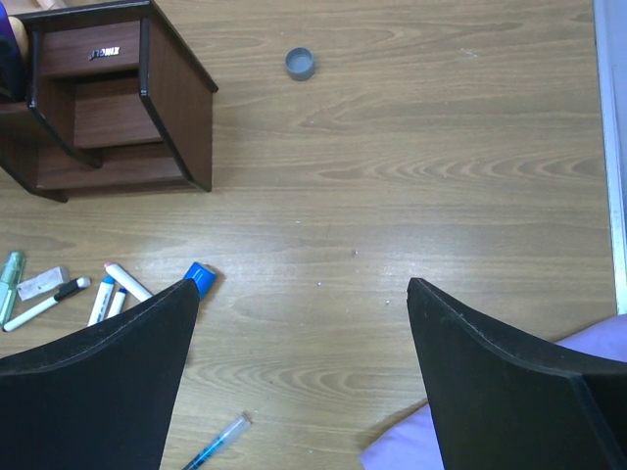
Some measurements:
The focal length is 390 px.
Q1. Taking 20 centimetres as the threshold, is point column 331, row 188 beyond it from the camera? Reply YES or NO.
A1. YES

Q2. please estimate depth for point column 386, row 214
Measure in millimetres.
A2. It's roughly 398 millimetres from the lens.

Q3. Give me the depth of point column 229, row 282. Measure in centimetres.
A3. Its depth is about 40.8 centimetres.

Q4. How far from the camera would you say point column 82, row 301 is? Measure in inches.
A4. Maybe 16.8 inches.

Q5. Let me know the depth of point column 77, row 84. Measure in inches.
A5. Its depth is about 14.3 inches.

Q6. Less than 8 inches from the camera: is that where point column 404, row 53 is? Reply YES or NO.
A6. NO

